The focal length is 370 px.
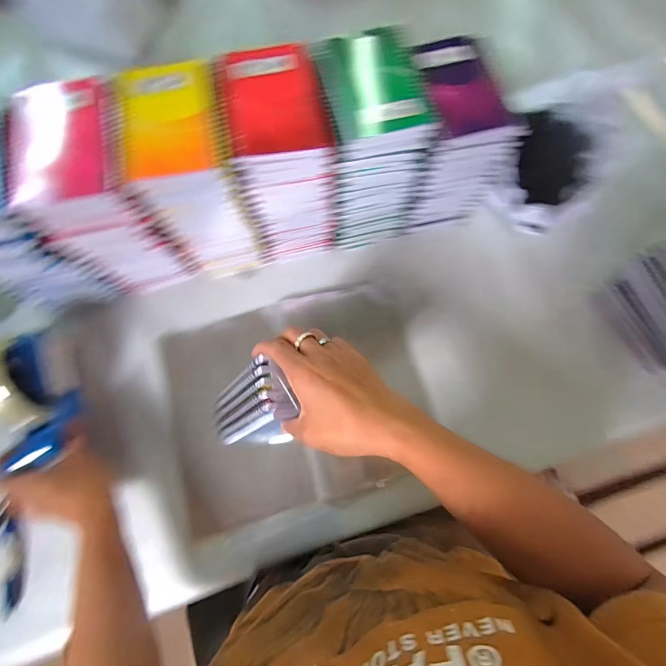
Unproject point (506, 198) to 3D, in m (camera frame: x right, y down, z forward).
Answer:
(0.227, -0.176, 0.477)

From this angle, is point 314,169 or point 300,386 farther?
point 314,169

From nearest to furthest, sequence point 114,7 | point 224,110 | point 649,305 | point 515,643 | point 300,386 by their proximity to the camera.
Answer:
point 515,643, point 300,386, point 224,110, point 649,305, point 114,7

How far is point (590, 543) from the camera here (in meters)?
0.24

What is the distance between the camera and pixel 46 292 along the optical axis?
491mm

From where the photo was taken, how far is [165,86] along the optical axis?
0.35 m

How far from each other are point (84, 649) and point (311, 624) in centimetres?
20.3

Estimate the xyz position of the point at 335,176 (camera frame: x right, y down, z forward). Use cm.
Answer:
(0.3, -16.5, 38.6)

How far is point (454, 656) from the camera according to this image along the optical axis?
19.8 centimetres

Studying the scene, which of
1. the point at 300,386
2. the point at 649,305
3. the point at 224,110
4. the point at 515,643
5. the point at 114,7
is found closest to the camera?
the point at 515,643

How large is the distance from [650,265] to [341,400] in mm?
402

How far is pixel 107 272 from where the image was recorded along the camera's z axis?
0.45m

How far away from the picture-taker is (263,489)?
17.81 inches

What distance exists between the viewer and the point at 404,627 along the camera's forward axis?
0.22 m

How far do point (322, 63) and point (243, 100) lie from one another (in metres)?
0.09

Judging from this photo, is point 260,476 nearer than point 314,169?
No

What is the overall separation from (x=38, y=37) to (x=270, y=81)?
518 millimetres

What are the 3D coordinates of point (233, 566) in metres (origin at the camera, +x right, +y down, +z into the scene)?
(-0.115, 0.268, 0.421)

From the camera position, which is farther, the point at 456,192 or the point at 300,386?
the point at 456,192

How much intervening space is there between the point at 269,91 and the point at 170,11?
1.468 feet

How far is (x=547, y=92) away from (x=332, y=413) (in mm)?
512

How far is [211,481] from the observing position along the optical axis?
17.58 inches

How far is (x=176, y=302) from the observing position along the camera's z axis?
0.53m
